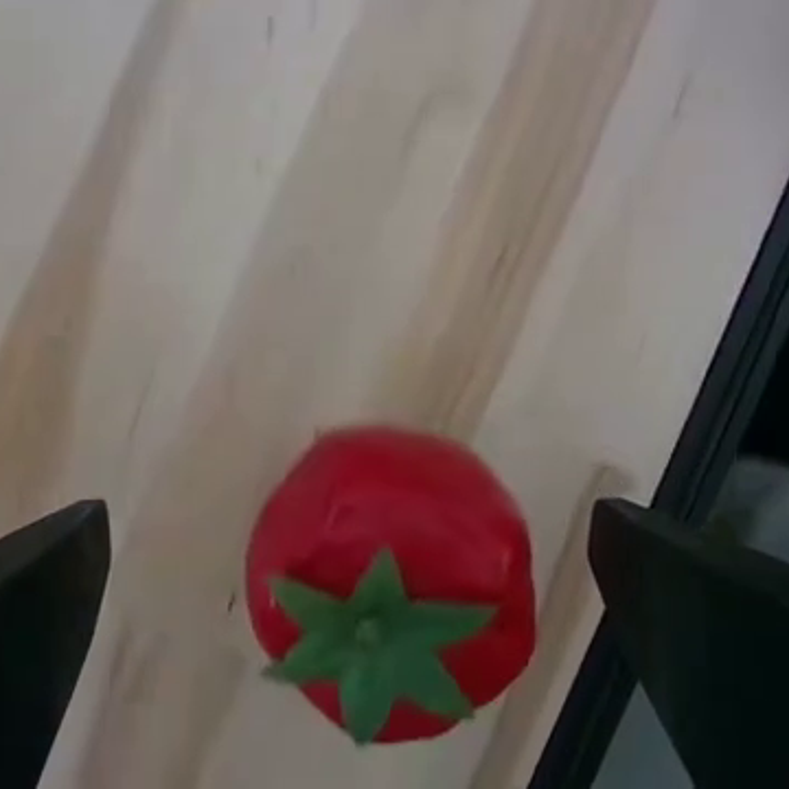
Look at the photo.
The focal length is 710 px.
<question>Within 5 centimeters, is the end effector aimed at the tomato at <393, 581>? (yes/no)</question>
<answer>yes</answer>
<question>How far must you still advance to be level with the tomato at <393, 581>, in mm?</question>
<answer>18</answer>
